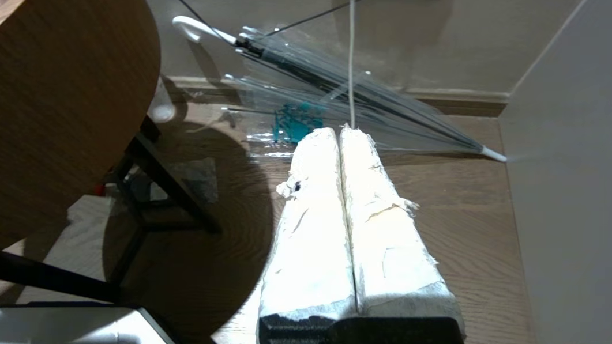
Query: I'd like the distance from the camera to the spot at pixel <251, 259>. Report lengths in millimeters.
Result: 726 millimeters from the camera.
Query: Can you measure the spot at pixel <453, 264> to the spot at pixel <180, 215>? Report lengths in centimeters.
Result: 54.9 centimeters
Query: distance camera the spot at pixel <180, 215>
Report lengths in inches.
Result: About 29.2 inches from the camera.
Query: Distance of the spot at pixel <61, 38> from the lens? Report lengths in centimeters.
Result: Approximately 24.9 centimeters.
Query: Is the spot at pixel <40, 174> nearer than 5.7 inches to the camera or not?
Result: no
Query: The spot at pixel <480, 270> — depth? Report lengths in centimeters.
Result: Estimated at 72.8 centimeters.
